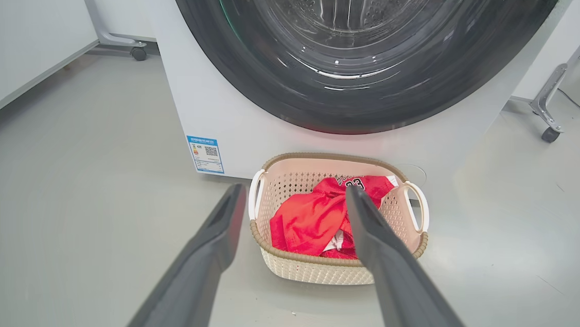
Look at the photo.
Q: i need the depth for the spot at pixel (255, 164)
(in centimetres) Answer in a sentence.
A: The z-distance from the camera to the spot at pixel (255, 164) is 55.8 centimetres.
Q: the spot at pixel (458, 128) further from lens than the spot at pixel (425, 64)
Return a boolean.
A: true
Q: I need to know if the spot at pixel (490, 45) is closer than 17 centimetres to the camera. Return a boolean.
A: false
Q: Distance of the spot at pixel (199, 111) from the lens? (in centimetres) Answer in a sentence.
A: The image puts the spot at pixel (199, 111) at a depth of 48.2 centimetres.
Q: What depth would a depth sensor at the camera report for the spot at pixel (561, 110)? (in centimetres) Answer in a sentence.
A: The estimated depth of the spot at pixel (561, 110) from the camera is 103.5 centimetres.
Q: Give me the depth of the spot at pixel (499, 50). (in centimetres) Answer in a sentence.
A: The distance between the lens and the spot at pixel (499, 50) is 30.1 centimetres.
